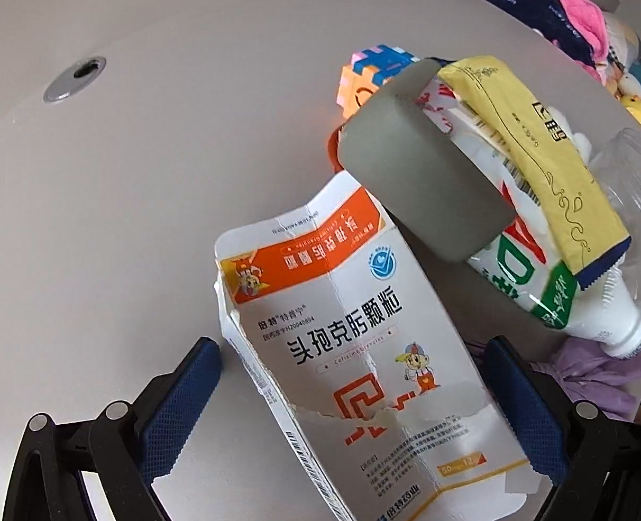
What's the z-distance of the spot at pixel [236, 216] from the camera?
[A] 4 inches
[B] 6 inches
B

Find the depth of the spot at pixel [448, 176].
[A] 2 inches
[B] 3 inches
B

Camera-to-spot at pixel [377, 137] range?
[A] 7 inches
[B] 3 inches
B

I'd like the distance from the camera to the spot at pixel [243, 65].
[A] 5 inches
[B] 2 inches
[C] 3 inches
[D] 8 inches
D

What depth would a depth sensor at the camera report for the spot at pixel [589, 442]?
[A] 3 inches
[B] 2 inches
B

